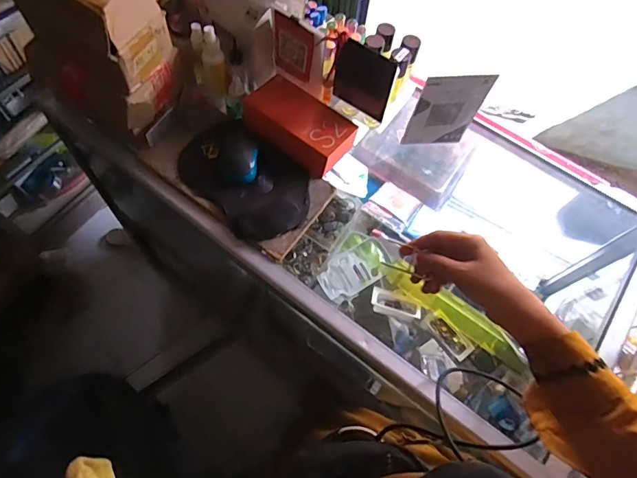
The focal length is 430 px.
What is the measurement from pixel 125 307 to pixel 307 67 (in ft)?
3.865

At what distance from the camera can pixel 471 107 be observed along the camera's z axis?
2.272 feet

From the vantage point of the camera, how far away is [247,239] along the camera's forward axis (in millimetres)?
646

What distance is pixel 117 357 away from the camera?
1.421 metres

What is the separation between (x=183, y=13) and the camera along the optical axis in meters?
0.728

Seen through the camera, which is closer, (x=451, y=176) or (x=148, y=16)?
(x=148, y=16)

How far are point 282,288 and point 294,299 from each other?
23 mm

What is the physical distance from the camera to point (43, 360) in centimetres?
126.0

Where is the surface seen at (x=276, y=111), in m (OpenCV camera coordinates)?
(-0.068, -0.205, 0.686)

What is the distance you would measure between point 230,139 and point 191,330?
1091 millimetres

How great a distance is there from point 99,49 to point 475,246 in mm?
516

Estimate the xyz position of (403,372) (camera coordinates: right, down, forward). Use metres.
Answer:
(0.112, 0.178, 0.579)

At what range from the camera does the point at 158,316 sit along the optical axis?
1554mm

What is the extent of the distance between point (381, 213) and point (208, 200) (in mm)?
496

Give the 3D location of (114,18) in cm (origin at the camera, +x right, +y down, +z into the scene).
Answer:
(-25.5, -27.5, 51.9)

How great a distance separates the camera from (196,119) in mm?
702

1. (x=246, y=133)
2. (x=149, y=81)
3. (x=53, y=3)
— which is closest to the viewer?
(x=53, y=3)

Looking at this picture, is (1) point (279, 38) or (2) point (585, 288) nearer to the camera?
(1) point (279, 38)

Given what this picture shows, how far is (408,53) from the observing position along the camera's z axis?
0.674 meters

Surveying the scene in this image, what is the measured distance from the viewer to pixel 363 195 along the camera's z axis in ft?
3.488

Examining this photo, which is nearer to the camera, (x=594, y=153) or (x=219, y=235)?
(x=219, y=235)

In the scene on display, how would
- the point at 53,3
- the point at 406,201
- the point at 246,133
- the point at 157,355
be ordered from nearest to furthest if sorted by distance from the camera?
the point at 53,3 → the point at 246,133 → the point at 406,201 → the point at 157,355

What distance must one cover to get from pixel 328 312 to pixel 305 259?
194 millimetres
